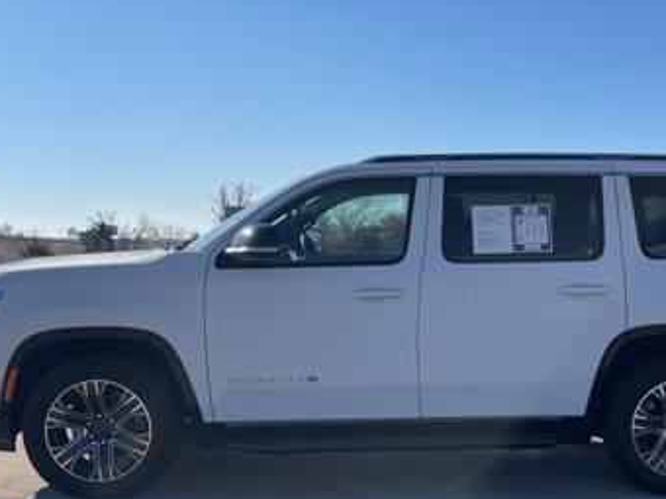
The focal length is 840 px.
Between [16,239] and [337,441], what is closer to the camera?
[337,441]

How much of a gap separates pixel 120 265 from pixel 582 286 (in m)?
2.74

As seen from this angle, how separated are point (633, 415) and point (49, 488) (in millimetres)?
3724

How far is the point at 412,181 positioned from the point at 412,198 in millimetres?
117

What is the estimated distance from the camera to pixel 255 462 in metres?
6.11

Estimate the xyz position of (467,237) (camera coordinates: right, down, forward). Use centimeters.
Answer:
(80, -7, 500)

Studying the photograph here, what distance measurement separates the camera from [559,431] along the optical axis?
4850 millimetres

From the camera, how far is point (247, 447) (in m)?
5.00

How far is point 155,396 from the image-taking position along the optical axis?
510 cm

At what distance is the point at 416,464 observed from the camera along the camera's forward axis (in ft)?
19.2

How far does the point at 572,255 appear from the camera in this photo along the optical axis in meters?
4.91

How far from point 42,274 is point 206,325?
1025mm

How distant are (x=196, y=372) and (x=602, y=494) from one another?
8.51 ft

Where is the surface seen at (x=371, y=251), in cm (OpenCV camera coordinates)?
(23, 1, 507)

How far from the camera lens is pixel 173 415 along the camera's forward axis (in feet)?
16.8

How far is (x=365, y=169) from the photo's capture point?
5.19m

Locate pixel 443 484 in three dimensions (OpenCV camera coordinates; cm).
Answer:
(71, 152, 533)

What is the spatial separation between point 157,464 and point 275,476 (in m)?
0.91

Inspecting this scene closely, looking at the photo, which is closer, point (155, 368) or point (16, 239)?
point (155, 368)

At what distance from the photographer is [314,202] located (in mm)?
5219
